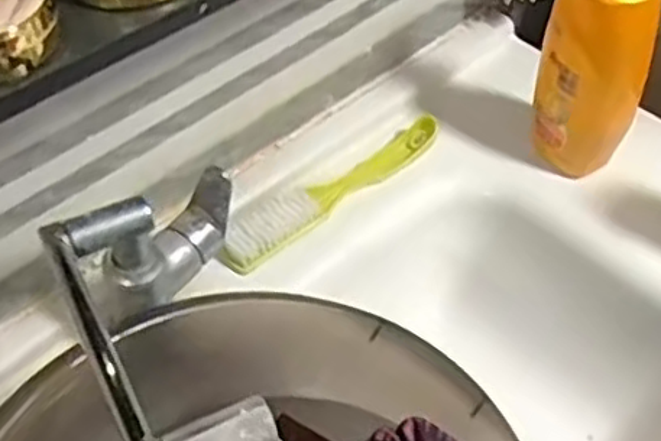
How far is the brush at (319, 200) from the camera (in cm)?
76.1
